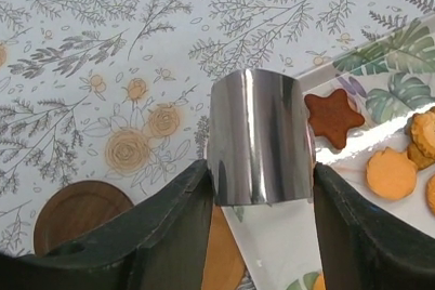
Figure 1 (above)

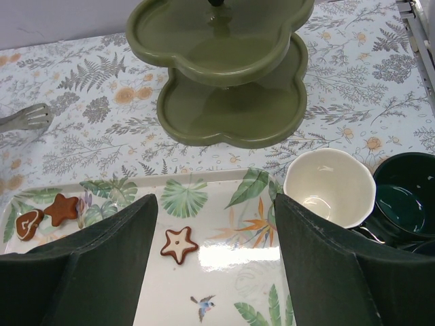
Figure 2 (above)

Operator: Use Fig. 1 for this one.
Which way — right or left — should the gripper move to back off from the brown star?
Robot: Left
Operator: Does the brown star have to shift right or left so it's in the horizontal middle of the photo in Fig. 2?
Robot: Right
